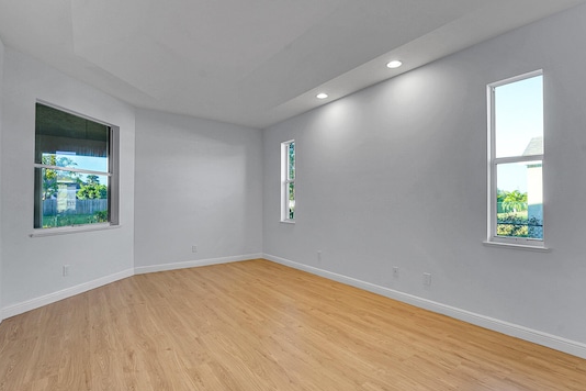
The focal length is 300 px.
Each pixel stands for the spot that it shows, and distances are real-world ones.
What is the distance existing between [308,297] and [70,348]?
98.0 inches

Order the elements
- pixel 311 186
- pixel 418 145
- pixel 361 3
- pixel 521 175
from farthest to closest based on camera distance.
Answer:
1. pixel 311 186
2. pixel 418 145
3. pixel 521 175
4. pixel 361 3

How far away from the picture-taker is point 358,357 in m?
2.33

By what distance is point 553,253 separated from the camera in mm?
2527

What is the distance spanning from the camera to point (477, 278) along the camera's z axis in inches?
117

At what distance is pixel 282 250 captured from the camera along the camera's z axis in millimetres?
5779

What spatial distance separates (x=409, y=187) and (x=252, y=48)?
236 cm

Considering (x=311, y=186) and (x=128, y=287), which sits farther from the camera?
(x=311, y=186)

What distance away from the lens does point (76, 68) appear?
3.49m

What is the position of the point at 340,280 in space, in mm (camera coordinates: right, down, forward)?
(713, 1282, 4462)

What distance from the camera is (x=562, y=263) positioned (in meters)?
2.48

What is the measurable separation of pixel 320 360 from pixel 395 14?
9.29 feet

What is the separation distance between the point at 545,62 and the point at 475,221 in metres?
1.49

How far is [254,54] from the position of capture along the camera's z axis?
10.2 feet

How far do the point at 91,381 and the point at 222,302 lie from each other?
168cm

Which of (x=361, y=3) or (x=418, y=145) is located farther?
(x=418, y=145)

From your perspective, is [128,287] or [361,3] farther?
[128,287]

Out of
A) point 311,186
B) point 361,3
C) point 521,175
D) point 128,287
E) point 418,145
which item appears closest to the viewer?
point 361,3

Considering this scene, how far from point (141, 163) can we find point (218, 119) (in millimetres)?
1642

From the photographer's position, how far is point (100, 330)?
2784mm

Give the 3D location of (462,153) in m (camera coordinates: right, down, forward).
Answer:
(1.76, -0.44, 3.13)

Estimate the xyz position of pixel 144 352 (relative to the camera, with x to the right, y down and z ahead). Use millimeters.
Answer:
(-1214, 1276, 2373)

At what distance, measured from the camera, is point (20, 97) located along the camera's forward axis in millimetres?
3148
